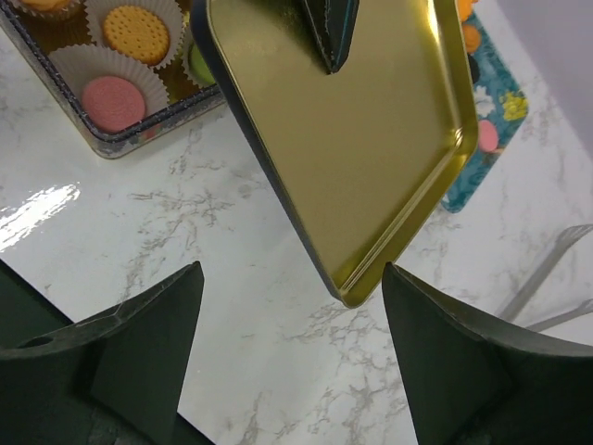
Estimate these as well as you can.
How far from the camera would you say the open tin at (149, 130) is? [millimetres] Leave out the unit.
266
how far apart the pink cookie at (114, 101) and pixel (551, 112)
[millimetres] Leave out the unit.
654
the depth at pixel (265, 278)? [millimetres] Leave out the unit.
329
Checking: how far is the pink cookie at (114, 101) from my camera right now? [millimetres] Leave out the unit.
276
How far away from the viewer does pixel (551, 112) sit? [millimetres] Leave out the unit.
594
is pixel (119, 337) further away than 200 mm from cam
No
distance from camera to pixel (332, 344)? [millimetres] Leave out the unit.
351
